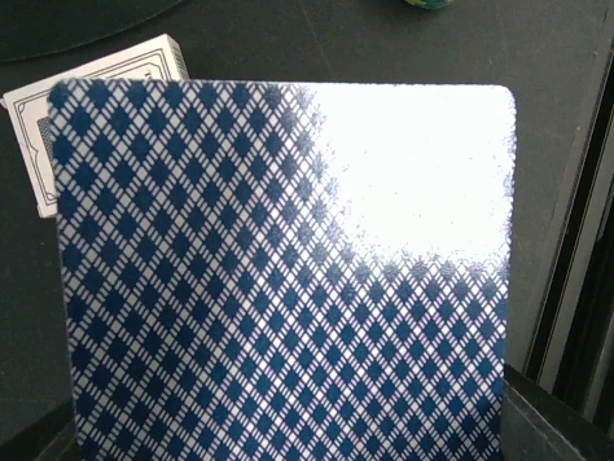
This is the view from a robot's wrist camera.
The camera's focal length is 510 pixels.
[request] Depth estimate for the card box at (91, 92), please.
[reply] About 2.5in.
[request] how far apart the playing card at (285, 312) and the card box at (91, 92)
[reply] About 1.5in.
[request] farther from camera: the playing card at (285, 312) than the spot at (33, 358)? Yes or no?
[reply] No.
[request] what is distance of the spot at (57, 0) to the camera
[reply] About 10.2in.
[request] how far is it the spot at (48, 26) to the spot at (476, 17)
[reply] About 8.6in.
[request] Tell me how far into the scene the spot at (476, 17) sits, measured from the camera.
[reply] About 9.5in.
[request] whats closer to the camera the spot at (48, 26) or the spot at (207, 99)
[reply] The spot at (207, 99).
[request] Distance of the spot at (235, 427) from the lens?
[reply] About 2.9in.
